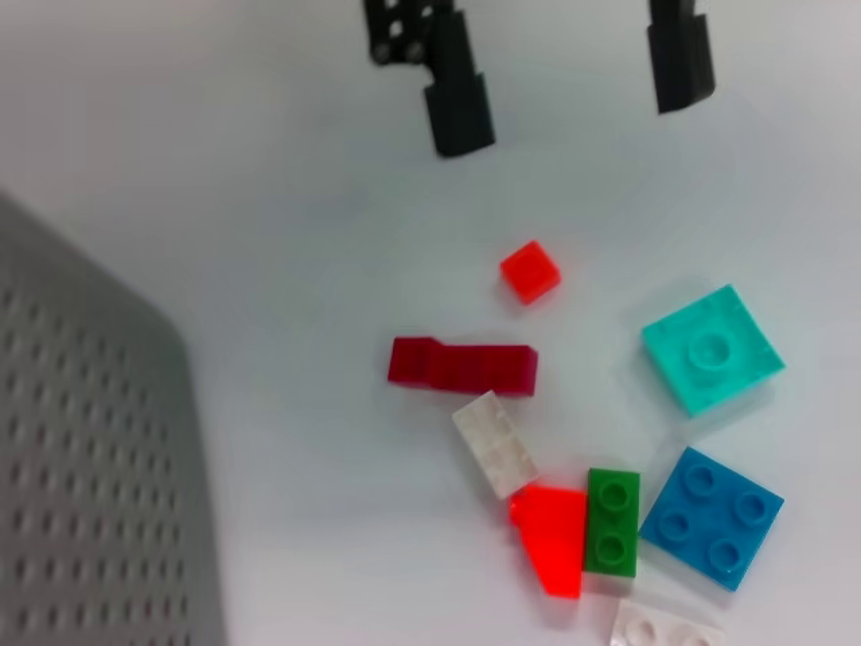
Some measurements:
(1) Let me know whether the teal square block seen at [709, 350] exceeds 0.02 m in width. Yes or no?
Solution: yes
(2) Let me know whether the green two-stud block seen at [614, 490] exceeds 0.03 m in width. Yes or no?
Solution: no
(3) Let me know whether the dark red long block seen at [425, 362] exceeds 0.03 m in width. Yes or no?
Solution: no
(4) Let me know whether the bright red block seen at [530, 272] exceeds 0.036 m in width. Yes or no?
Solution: no
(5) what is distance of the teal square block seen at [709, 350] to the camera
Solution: Depth: 261 mm.
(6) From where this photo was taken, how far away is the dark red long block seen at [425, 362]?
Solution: The dark red long block seen at [425, 362] sits about 274 mm away.
